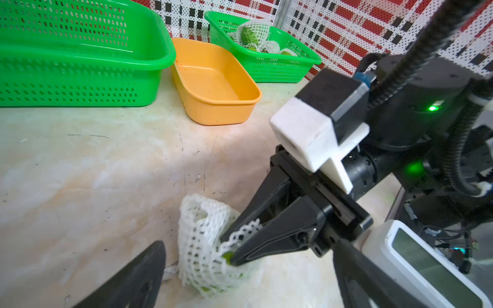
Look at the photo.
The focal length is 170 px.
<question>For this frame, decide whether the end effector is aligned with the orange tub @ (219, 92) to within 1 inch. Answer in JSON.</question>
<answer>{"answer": false}</answer>
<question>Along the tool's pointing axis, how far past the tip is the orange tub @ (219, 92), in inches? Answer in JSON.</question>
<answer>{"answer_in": 15.3}</answer>
